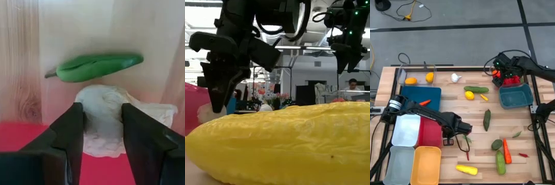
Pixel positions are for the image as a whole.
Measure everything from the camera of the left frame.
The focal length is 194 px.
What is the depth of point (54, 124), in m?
0.079
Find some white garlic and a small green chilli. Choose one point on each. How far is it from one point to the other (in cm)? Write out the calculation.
White garlic: pixel (116, 116), depth: about 10.3 cm
Small green chilli: pixel (95, 66), depth: about 11.7 cm
Difference in the image plane: about 2.9 cm
Depth difference = 11.7 - 10.3 = 1.4 cm
Distance = sqrt(difference in the image plane^2 + depth difference^2) = sqrt(2.9^2 + 1.4^2) = 3.2 cm
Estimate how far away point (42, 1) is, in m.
0.112
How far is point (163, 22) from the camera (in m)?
0.115
